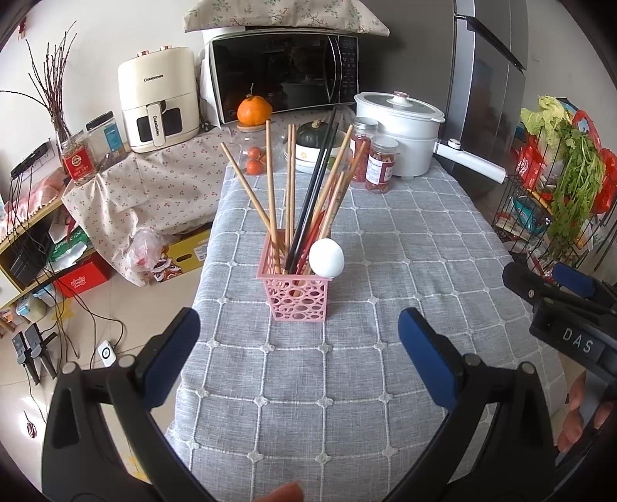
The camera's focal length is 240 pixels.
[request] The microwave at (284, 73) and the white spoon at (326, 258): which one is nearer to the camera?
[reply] white spoon
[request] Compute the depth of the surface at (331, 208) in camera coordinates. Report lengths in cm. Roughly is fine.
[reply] 26
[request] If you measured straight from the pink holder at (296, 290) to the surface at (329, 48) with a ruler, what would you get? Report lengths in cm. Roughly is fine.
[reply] 67
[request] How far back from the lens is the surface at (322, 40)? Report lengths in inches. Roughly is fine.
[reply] 19
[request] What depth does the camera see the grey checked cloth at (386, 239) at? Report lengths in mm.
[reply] 402
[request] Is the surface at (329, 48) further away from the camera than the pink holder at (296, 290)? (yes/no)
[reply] yes
